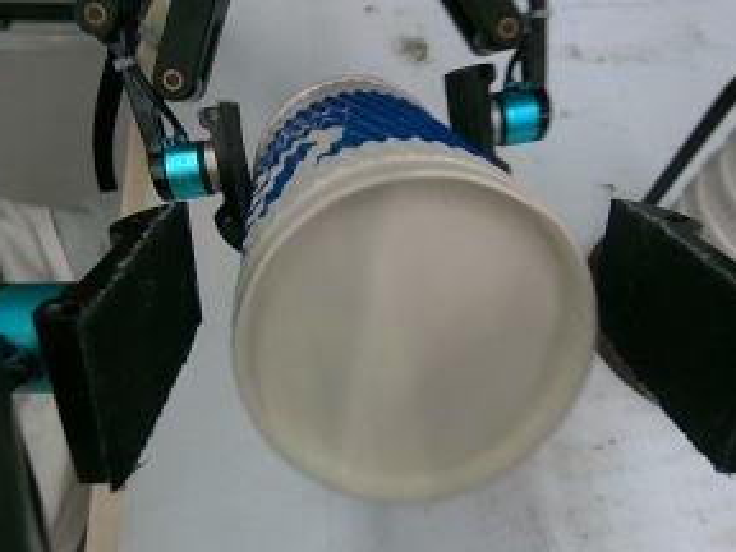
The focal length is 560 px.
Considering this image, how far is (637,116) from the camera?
35.3 cm

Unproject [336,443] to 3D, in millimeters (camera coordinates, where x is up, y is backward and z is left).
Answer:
(-30, -100, 6)

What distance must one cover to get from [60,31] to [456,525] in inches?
57.49

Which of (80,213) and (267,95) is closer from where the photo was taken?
(267,95)

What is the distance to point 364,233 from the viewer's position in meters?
0.09

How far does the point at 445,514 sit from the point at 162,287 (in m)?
0.18

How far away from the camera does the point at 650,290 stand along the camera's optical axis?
0.297 feet

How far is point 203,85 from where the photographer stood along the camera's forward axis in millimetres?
140

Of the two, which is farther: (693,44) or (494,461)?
(693,44)

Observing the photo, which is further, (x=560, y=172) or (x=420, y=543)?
(x=560, y=172)

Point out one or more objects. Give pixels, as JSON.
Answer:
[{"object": "cup", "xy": [412, 343]}]

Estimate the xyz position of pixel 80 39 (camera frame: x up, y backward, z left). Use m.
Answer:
(0.553, -1.262, 0.673)

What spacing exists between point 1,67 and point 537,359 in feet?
4.82

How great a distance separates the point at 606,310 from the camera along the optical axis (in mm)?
103

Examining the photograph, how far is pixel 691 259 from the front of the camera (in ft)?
0.27

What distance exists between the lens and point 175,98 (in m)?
0.14

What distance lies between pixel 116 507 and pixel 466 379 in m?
0.18

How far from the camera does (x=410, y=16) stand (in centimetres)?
39.1
